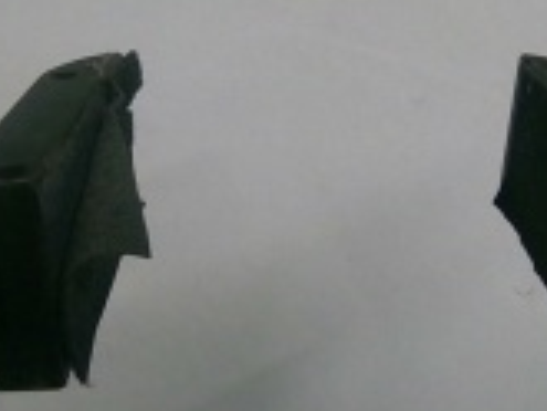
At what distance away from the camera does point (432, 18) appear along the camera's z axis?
0.652 ft

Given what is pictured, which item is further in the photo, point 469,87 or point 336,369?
point 469,87

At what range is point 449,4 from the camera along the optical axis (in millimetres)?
203

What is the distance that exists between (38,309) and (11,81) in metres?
0.106

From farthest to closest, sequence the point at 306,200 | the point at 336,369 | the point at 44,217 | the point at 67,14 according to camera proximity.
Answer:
the point at 67,14
the point at 306,200
the point at 336,369
the point at 44,217

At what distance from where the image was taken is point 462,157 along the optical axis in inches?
6.79

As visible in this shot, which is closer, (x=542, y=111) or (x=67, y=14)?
(x=542, y=111)

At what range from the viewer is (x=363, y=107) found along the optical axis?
178 mm

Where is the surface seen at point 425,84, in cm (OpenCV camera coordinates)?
(4.0, -3.2, 18.4)

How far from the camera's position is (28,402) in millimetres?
131

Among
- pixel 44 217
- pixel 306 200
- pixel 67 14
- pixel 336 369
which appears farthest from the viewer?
pixel 67 14

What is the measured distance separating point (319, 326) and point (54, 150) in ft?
0.256

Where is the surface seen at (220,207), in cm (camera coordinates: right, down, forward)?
(-1.2, 0.0, 15.8)

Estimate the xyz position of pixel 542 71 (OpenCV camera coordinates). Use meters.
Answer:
(0.038, -0.019, 0.099)

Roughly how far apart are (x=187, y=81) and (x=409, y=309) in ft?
0.251

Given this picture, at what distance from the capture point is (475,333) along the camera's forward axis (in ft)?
0.485

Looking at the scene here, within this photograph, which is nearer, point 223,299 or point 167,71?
point 223,299

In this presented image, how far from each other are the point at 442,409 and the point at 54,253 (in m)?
0.087

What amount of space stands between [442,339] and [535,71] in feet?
0.215

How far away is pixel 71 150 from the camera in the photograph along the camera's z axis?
84 millimetres

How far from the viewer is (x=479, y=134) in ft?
0.580

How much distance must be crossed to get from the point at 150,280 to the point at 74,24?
0.076 meters

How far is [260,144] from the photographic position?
0.169m
